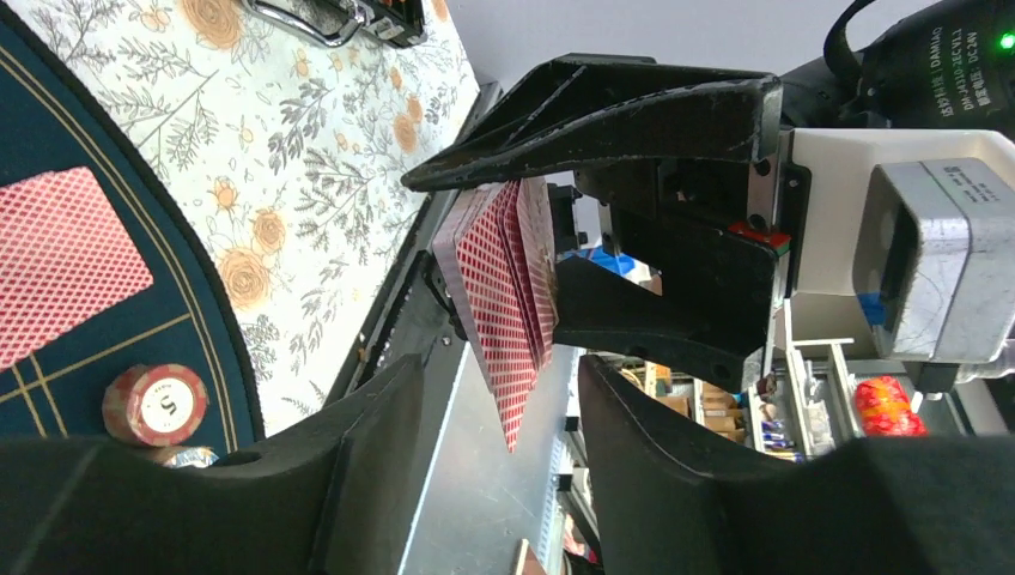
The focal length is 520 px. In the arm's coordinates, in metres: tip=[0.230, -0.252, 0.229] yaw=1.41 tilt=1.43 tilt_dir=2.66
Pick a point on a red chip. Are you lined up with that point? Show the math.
Red chip: pixel (157, 395)
Going straight down, the gripper lands at: (69, 397)
Offset right in the picture: about 0.028 m
Offset up in the picture: about 0.003 m
Picture right, in the arm's axes = (cos(yaw), sin(yaw)) = (cos(1.41), sin(1.41)) = (0.160, 0.987)
Picture up, in the arm's axes = (-sin(yaw), cos(yaw)) = (-0.987, 0.160)
Move = offset right * picture right + offset up * picture up = 0.028 * (0.160, 0.987) + 0.003 * (-0.987, 0.160) = (0.002, 0.028) m
Target = tip + move = (0.230, -0.252) + (0.002, 0.028) = (0.232, -0.224) m
Length of the move = sqrt(0.002^2 + 0.028^2) = 0.028 m
Lined up (within 0.02 m)? 0.028 >= 0.02, so no
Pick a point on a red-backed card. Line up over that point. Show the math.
Red-backed card: pixel (72, 264)
Going straight down, the gripper lands at: (69, 397)
Offset right in the picture: about -0.016 m
Offset up in the picture: about 0.059 m
Picture right, in the arm's axes = (cos(yaw), sin(yaw)) = (cos(1.41), sin(1.41)) = (0.160, 0.987)
Picture up, in the arm's axes = (-sin(yaw), cos(yaw)) = (-0.987, 0.160)
Move = offset right * picture right + offset up * picture up = -0.016 * (0.160, 0.987) + 0.059 * (-0.987, 0.160) = (-0.061, -0.006) m
Target = tip + move = (0.230, -0.252) + (-0.061, -0.006) = (0.169, -0.258) m
Length of the move = sqrt((-0.061)^2 + (-0.006)^2) = 0.061 m
Lined up before the move (within 0.02 m)? 0.061 >= 0.02, so no
